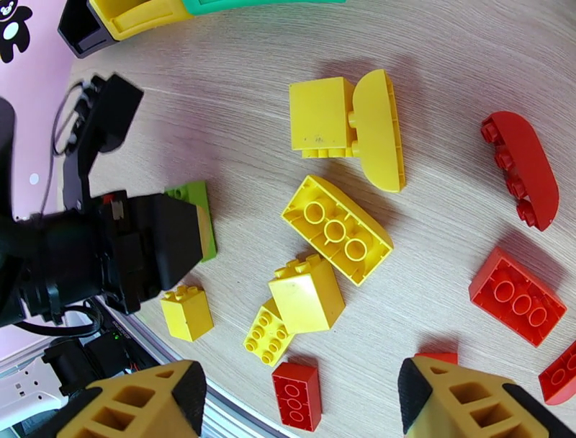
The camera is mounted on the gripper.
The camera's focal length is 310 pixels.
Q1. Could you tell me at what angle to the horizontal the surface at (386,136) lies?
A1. 1°

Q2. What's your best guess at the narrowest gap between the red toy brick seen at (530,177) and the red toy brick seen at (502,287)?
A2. 20 mm

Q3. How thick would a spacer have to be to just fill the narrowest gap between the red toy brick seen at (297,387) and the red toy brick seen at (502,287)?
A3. 131 mm

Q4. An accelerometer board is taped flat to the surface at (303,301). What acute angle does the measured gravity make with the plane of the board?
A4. 89°

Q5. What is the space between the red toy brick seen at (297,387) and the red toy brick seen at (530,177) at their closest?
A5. 179 mm

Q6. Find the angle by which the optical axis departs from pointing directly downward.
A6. 30°

